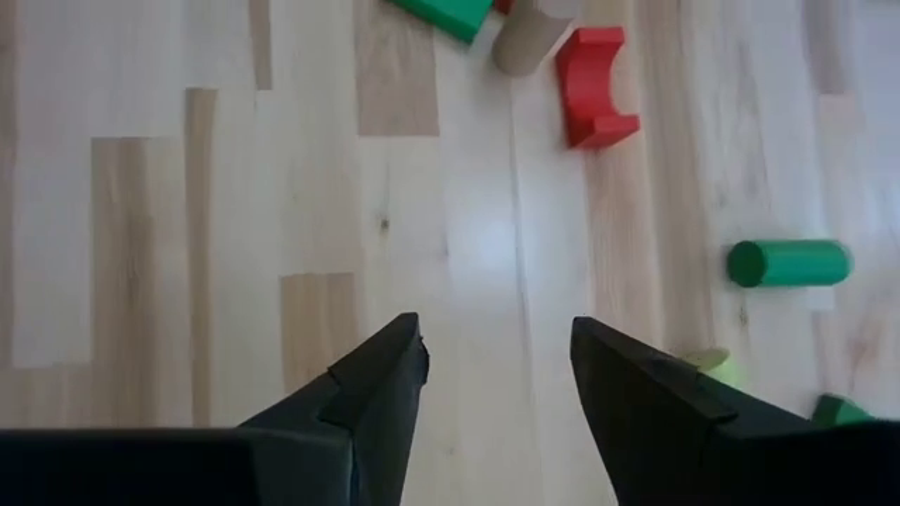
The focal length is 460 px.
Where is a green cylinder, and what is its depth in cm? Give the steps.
Pixel: (767, 262)
Edge pixels: (789, 241), (789, 286)
Size in pixels = 286 − 241 = 45 px
True size ≈ 2.7 cm
Distance from the camera = focal length × true size ÷ size in pixels = 460 × 2.7 ÷ 45 = 27.6 cm
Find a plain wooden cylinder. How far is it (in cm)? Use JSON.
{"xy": [539, 20], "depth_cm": 21.9}
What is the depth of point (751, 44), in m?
0.31
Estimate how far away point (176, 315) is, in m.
0.23
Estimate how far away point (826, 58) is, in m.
0.32
